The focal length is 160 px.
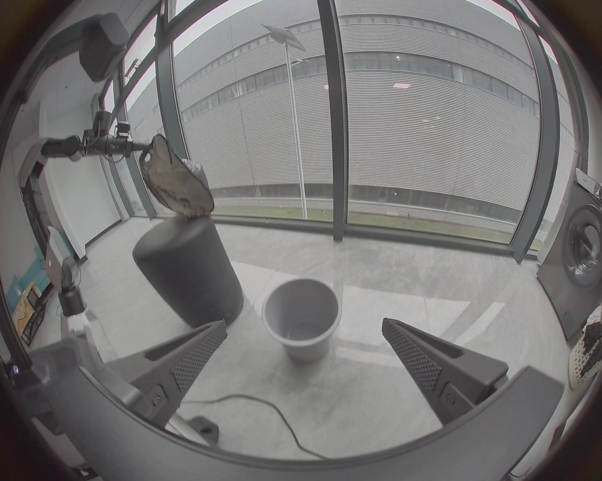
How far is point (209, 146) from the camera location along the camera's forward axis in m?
1.148

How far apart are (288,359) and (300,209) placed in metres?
0.981

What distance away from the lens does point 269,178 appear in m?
1.163

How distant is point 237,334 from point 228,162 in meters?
1.229

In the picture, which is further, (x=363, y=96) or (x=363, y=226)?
(x=363, y=226)

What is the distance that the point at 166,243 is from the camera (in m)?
0.406

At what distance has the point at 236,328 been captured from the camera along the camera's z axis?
0.641m

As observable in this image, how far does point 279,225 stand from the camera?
4.201 feet

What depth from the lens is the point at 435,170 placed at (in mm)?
745

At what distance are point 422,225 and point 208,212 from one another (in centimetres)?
123.6

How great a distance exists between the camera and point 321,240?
1.122 m

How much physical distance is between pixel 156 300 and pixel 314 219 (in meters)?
1.227

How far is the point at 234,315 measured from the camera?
0.667 meters

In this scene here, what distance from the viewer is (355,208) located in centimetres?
105.6

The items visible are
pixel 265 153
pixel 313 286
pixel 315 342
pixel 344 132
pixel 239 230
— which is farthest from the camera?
pixel 239 230

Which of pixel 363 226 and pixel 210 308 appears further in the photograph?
pixel 363 226

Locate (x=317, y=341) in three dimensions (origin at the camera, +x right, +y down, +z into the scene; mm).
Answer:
(42, 250, 366)

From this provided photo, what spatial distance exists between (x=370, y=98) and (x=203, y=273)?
113.3cm

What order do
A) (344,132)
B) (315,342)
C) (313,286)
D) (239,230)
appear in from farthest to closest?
1. (239,230)
2. (344,132)
3. (313,286)
4. (315,342)

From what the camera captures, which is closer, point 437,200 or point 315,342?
point 315,342

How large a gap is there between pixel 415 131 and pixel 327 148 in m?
0.527

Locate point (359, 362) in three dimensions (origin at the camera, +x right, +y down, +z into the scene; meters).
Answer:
(0.210, 0.436, 0.484)

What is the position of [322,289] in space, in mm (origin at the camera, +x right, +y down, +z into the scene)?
(70, 160, 520)
